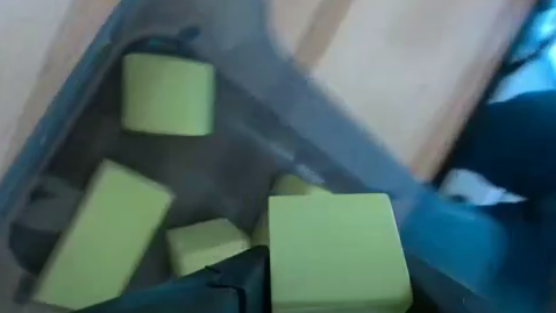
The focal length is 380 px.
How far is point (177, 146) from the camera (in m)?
0.182
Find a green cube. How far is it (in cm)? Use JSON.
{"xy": [168, 82], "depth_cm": 15.0}
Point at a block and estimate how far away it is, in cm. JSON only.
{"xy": [119, 215], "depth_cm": 16.1}
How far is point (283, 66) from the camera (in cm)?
20.0
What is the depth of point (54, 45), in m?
0.147
